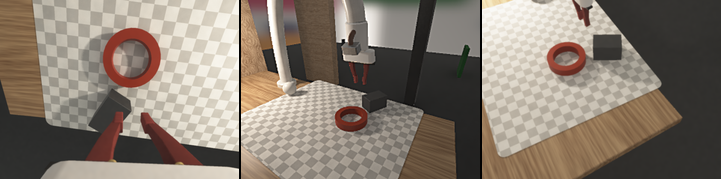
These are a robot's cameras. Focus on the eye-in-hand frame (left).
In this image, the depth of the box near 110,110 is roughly 8.0 inches.
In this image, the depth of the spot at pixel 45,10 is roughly 7.9 inches.
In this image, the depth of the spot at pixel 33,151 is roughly 45.8 inches.
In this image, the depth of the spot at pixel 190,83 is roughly 9.1 inches.
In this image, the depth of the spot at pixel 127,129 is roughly 10.9 inches.
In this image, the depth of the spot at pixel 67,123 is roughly 11.1 inches.
